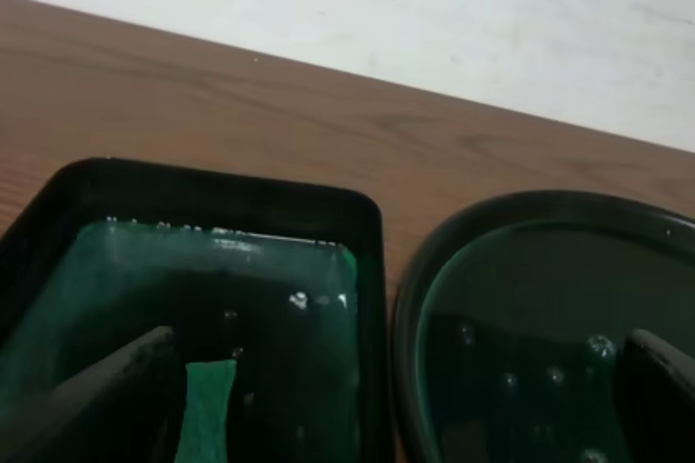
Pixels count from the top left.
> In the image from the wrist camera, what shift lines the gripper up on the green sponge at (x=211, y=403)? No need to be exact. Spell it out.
nine centimetres to the left, thirteen centimetres down
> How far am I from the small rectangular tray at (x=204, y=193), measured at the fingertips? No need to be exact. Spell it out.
twenty-seven centimetres
